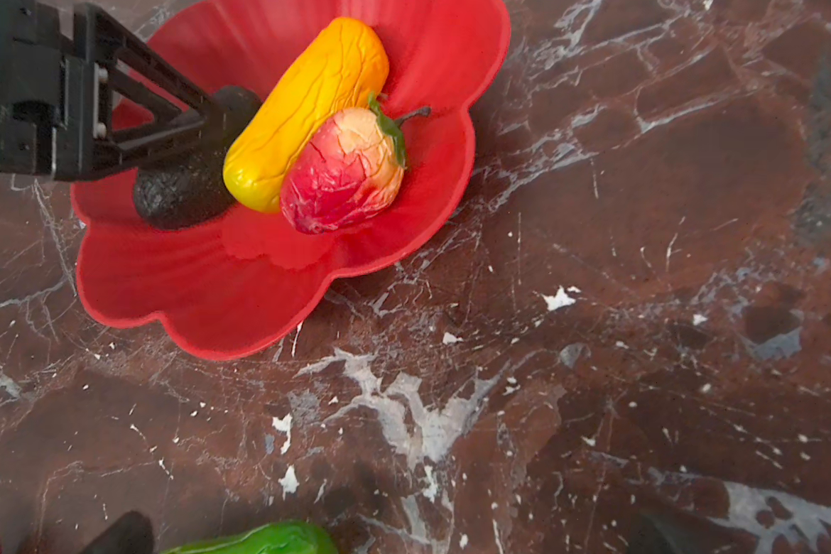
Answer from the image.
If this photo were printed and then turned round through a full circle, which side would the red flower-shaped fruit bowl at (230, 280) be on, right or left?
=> left
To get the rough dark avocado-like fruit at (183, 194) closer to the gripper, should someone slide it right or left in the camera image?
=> right
